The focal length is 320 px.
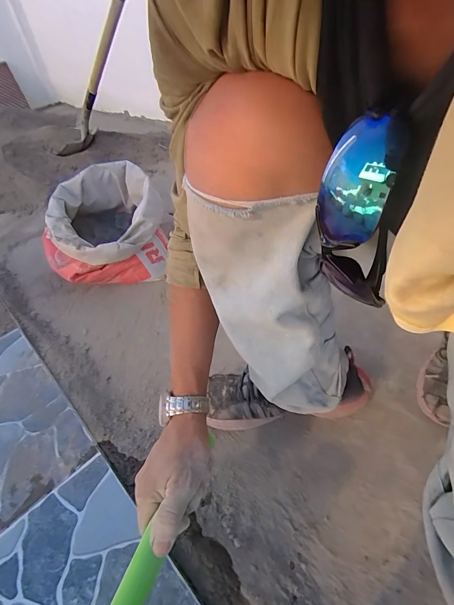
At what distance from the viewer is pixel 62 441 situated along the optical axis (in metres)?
0.514

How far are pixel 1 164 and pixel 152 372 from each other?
3.780 ft

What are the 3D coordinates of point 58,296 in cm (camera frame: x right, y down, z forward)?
(-43.3, -1.6, 82.2)

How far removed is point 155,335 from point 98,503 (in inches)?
13.22

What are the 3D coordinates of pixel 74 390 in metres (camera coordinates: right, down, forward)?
(-0.282, 0.162, 0.591)

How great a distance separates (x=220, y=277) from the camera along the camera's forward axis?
0.326 metres

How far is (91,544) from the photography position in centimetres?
41.0

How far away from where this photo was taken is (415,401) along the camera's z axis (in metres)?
0.538

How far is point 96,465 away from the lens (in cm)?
48.4

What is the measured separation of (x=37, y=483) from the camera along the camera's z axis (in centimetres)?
47.4

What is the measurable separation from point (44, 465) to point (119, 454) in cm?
11.2

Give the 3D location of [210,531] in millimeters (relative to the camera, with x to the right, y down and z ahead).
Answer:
(-22, 306, 426)

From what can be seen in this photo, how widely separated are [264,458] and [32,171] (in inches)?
53.72

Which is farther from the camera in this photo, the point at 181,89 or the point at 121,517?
the point at 121,517

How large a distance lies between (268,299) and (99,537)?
0.389 metres

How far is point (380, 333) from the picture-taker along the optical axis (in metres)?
0.646

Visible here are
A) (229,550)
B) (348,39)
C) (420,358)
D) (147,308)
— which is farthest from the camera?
(147,308)

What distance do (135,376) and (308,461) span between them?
1.156 ft

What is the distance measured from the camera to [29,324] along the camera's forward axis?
73.1cm

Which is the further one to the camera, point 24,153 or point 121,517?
point 24,153

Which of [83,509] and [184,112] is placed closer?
[184,112]

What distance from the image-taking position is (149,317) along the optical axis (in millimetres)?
741

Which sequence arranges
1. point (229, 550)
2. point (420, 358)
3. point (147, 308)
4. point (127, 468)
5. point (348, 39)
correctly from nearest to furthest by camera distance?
1. point (348, 39)
2. point (229, 550)
3. point (127, 468)
4. point (420, 358)
5. point (147, 308)
